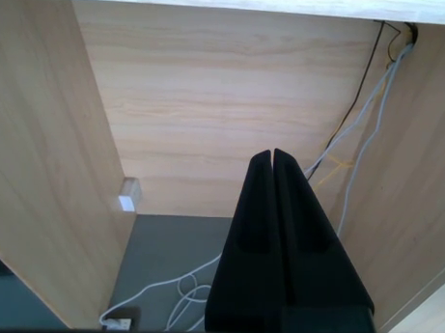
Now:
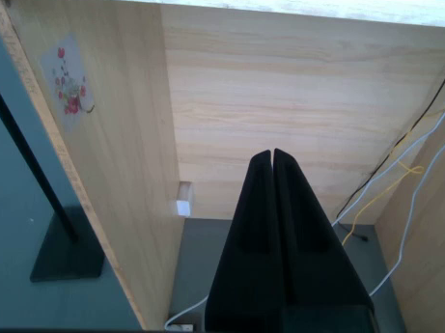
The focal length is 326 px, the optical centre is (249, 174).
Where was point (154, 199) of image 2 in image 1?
[71, 190]
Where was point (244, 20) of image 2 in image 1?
[156, 15]
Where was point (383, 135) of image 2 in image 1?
[318, 129]
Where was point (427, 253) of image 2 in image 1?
[360, 247]
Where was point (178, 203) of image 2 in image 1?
[120, 199]
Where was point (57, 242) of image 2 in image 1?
hidden
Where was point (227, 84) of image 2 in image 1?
[151, 79]
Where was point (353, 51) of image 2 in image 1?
[270, 44]
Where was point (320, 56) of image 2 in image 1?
[238, 50]
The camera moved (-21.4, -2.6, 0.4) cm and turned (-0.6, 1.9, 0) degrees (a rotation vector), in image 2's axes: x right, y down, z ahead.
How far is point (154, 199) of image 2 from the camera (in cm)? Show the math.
Same point in image 1: (71, 190)
Lens distortion: small
Corrected for the turn = (71, 190) rotated by (0.6, -1.9, 0) degrees = (57, 187)
Parallax in x = 57 - 154 = -97 px
Pixels from centre = 57 - 249 = -192 px
Depth = (focal length · move right - pixels from centre · move ahead) / parallax = (326 · (-21.4) - (-192) · 0.4) / (-97) = (-6976.4 - (-76.8)) / (-97) = -6899.6 / (-97) = 71.1 cm
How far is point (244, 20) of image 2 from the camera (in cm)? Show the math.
Same point in image 1: (156, 15)
Lens distortion: small
Corrected for the turn = (156, 15) rotated by (0.6, -1.9, 0) degrees = (144, 9)
Parallax in x = 144 - 244 = -100 px
Pixels from centre = 144 - 249 = -105 px
Depth = (focal length · move right - pixels from centre · move ahead) / parallax = (326 · (-21.4) - (-105) · 0.4) / (-100) = (-6976.4 - (-42)) / (-100) = -6934.4 / (-100) = 69.3 cm
